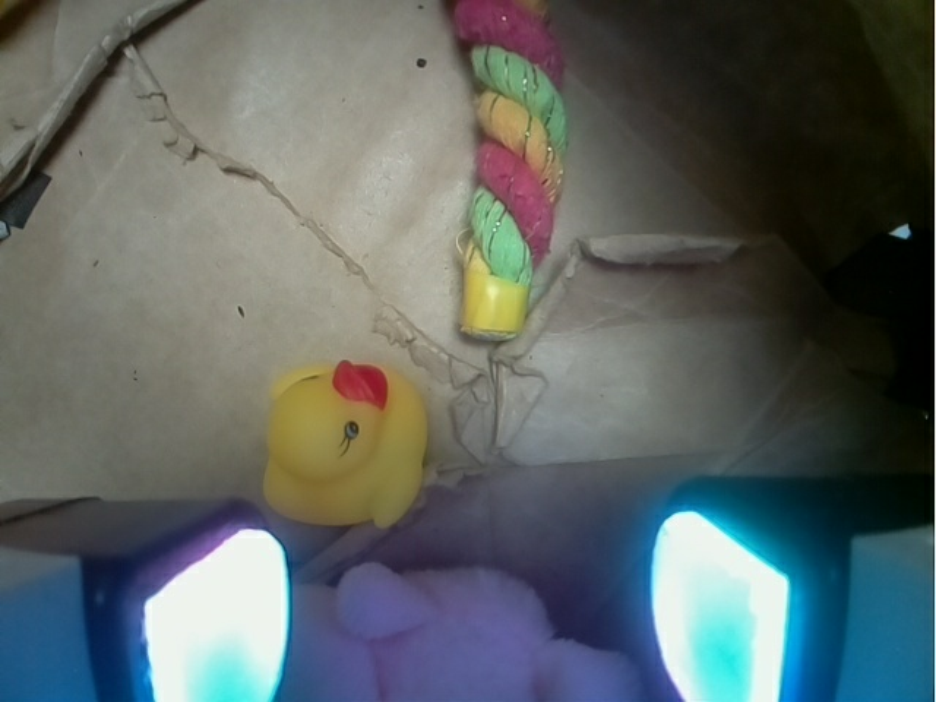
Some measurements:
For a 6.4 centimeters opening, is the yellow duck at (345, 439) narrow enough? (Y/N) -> Y
